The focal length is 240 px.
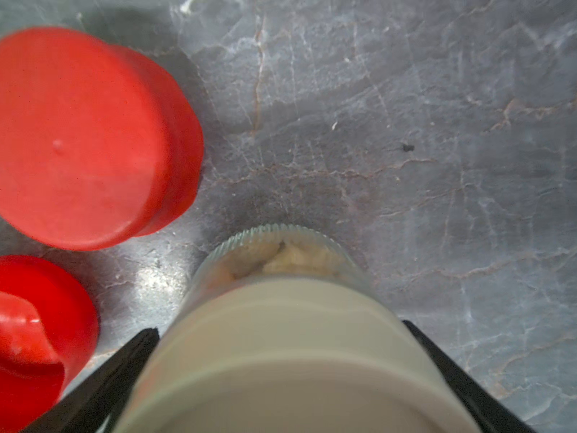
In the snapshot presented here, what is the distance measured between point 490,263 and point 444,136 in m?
0.064

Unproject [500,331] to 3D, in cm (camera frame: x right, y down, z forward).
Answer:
(11.0, 5.6, 13.7)

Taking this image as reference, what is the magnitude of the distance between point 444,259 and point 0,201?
0.586 feet

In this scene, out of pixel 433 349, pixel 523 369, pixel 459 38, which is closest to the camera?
pixel 433 349

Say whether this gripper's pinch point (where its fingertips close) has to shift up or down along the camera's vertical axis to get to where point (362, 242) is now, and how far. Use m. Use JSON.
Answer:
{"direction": "up", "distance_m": 0.037}

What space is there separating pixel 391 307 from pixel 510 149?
8.6 cm

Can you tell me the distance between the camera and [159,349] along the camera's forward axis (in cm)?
6.3

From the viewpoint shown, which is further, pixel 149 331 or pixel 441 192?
pixel 441 192

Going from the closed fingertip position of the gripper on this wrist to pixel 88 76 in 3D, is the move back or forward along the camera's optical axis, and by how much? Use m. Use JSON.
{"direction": "back", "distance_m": 0.030}

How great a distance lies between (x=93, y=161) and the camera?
0.236ft

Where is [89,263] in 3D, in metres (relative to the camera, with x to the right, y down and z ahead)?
(-0.094, 0.021, 0.108)

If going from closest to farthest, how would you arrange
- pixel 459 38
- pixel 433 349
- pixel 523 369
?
pixel 433 349 < pixel 459 38 < pixel 523 369

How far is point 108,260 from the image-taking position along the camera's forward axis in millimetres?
109

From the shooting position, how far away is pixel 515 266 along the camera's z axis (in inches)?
5.06

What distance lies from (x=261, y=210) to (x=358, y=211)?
0.045 meters

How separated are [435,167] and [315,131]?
0.057m

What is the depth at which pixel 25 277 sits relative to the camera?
0.296 feet

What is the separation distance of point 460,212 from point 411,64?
6.6 centimetres

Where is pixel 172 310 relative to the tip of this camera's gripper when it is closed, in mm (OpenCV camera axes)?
(-51, -5, 21)

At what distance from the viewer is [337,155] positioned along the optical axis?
108 mm

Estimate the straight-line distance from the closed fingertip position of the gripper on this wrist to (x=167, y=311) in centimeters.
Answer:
5.8

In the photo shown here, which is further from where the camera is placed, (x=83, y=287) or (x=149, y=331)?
(x=83, y=287)

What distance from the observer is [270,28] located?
94 millimetres

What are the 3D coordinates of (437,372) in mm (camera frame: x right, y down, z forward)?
(42, 41, 73)

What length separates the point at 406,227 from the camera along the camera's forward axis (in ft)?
0.389

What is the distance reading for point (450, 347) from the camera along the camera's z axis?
0.448 feet

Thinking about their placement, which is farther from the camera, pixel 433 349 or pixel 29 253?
pixel 29 253
